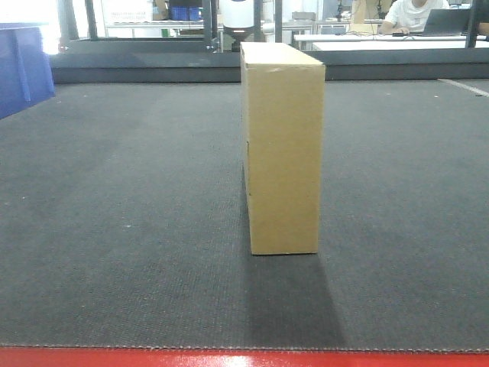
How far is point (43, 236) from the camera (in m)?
0.36
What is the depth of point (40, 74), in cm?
85.8
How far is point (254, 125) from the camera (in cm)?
26.8
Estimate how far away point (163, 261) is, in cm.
31.4
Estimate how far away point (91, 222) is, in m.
0.38
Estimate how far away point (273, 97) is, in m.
0.26
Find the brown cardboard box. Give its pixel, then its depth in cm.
(283, 82), 25.6 cm
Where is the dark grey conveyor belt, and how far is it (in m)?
(124, 206), 0.407 m
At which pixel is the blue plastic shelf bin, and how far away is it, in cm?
(27, 75), 80.2 cm
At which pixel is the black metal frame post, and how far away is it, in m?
(209, 45), 1.752 m
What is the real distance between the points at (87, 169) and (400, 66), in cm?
85.5
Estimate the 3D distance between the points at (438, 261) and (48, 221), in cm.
36.9
